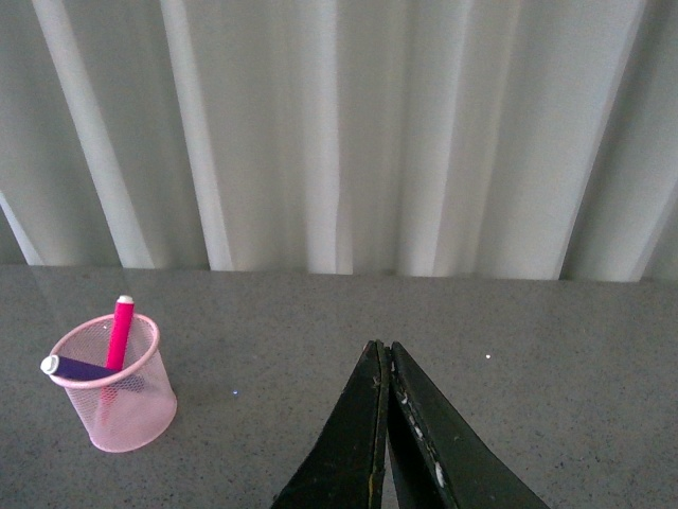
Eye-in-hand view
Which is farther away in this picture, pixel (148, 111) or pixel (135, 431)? Farther: pixel (148, 111)
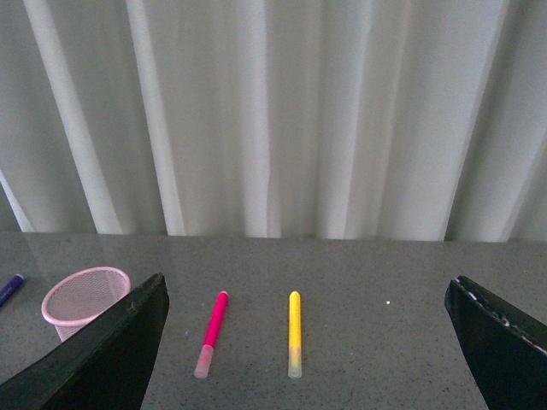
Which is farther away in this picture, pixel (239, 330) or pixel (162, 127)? Farther: pixel (162, 127)
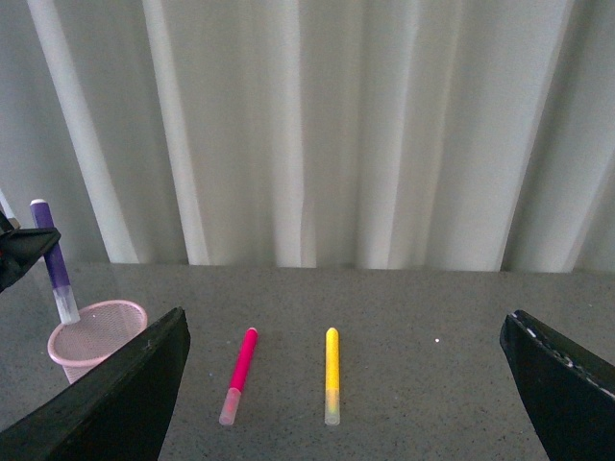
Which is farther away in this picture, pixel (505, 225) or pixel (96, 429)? Farther: pixel (505, 225)
